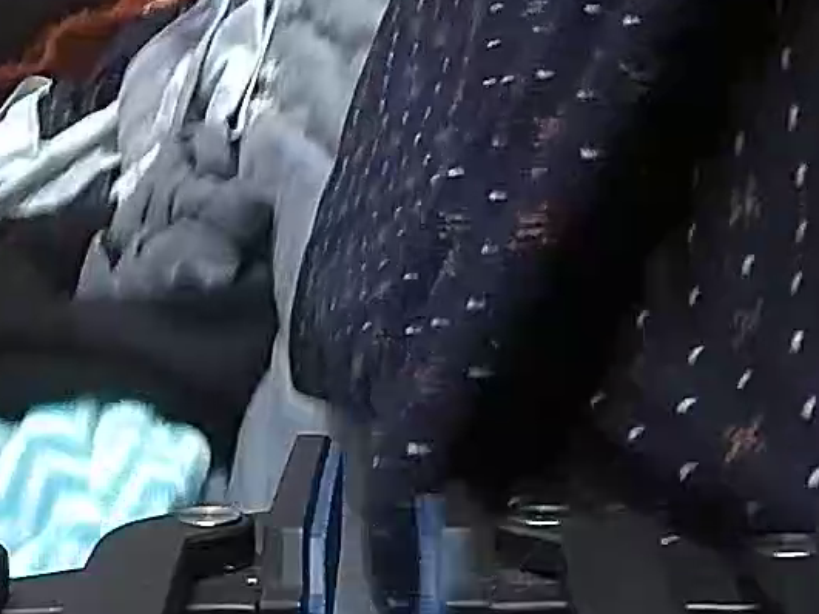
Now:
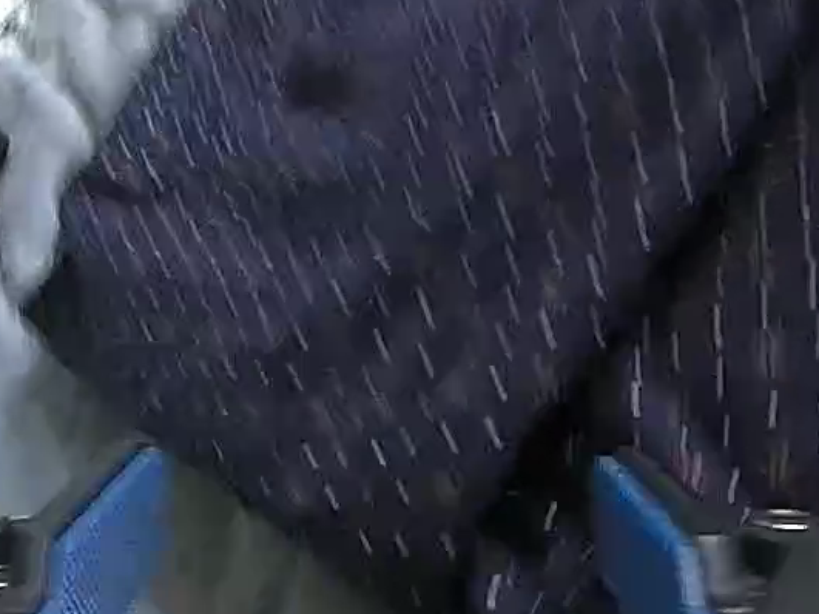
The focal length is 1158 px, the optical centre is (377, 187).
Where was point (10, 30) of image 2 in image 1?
[258, 88]
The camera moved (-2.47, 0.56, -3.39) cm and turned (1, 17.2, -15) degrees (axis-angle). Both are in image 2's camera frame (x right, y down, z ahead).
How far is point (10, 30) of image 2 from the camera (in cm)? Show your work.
Match in image 1: (258, 88)
Lens distortion: too large to triangulate
Estimated depth ≈ 61.1 cm
